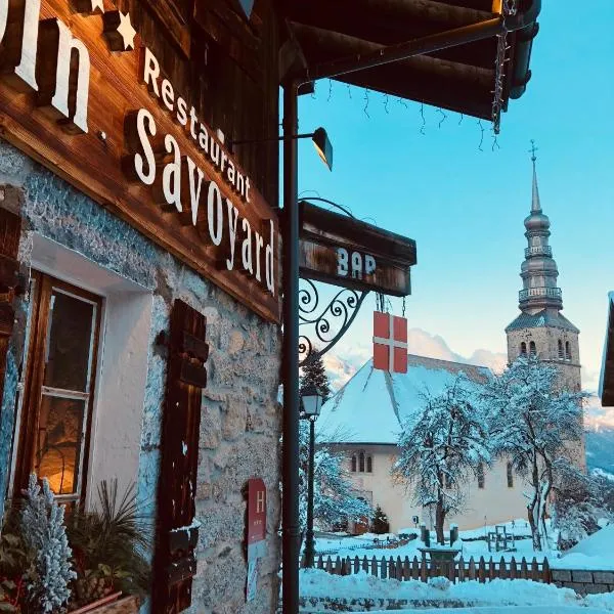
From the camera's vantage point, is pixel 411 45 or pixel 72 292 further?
pixel 411 45

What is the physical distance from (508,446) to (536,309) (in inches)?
1259

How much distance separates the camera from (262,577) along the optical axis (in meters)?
3.62

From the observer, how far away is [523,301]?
180ft

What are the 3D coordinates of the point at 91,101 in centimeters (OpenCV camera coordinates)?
(-67, -64, 197)

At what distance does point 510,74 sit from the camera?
14.8ft

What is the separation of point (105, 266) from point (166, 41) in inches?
50.3

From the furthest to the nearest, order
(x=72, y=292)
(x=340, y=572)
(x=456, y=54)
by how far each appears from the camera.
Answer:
(x=340, y=572)
(x=456, y=54)
(x=72, y=292)

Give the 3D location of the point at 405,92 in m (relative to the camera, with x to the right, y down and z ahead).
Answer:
(0.85, -1.85, 5.45)

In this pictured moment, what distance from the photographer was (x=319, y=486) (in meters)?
25.6

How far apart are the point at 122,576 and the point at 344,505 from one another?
85.0ft

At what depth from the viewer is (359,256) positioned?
196 inches

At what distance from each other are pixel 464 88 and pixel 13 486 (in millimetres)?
4653

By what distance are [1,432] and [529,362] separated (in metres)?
27.7

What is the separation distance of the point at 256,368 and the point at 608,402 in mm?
4922

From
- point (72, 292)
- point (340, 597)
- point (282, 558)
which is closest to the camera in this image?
point (72, 292)

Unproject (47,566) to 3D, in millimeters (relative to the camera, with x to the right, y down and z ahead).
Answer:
(-678, 678, 1653)

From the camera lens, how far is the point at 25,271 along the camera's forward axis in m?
1.69

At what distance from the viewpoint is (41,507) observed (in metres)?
1.73

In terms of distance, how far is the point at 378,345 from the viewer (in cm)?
498

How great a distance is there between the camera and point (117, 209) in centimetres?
211

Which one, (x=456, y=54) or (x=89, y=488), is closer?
(x=89, y=488)

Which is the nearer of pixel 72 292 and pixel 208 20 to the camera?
pixel 72 292
